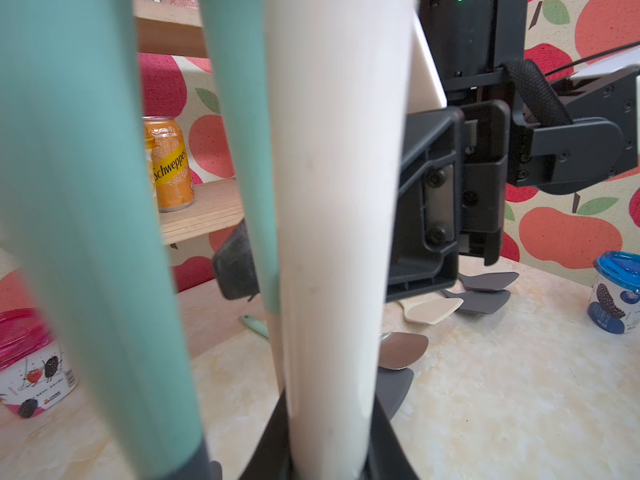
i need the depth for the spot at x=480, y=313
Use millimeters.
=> 463 mm.
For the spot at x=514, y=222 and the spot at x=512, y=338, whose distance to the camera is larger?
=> The spot at x=514, y=222.
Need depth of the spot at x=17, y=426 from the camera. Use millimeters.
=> 353 mm.
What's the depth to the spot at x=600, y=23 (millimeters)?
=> 487 mm.
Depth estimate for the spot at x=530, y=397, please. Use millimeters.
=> 360 mm.
